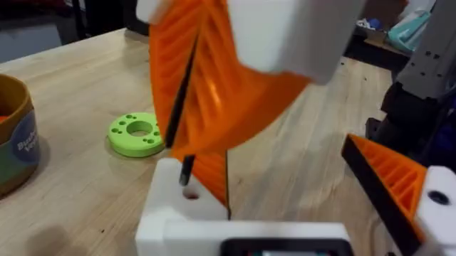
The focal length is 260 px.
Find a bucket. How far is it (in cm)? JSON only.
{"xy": [13, 142], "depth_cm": 26.9}
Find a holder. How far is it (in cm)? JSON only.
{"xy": [178, 217], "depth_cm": 9.4}
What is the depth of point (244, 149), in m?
0.427
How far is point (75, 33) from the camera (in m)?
2.450
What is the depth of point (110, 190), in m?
0.324
